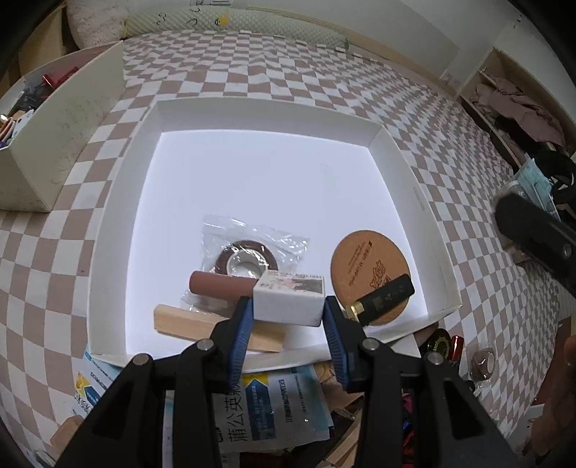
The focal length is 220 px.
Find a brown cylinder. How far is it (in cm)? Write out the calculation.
Pixel: (223, 286)
Edge pixels: (220, 298), (224, 274)
Size in the image = √((224 - 220)² + (298 - 274)²) = 24 px
True size ≈ 1.5 cm
Distance = focal length × true size / size in the image = 220 × 1.5 / 24 = 13.8 cm
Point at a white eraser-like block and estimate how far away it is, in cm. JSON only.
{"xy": [288, 299], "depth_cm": 11.1}
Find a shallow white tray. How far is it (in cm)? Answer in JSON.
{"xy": [397, 175], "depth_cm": 25.7}
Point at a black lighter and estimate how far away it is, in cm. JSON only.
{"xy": [387, 299], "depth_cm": 18.1}
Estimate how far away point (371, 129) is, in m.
0.275
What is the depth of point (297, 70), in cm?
38.6
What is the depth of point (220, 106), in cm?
21.9
